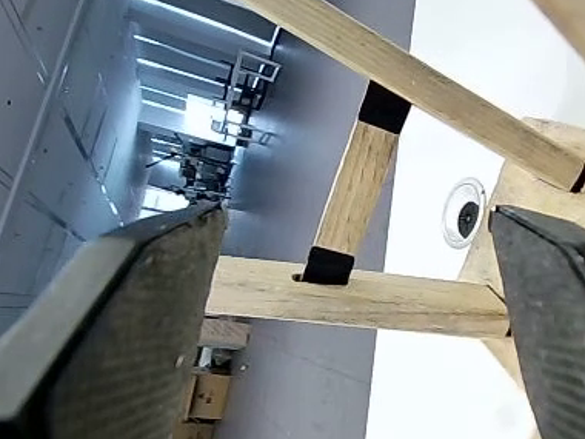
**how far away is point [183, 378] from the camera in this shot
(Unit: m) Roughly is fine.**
0.09

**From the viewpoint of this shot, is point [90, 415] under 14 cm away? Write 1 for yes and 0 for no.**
1

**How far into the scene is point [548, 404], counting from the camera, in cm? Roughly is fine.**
7

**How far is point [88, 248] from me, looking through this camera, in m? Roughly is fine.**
0.07

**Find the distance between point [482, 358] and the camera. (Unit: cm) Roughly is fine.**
28

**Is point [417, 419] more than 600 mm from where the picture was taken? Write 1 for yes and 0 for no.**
0

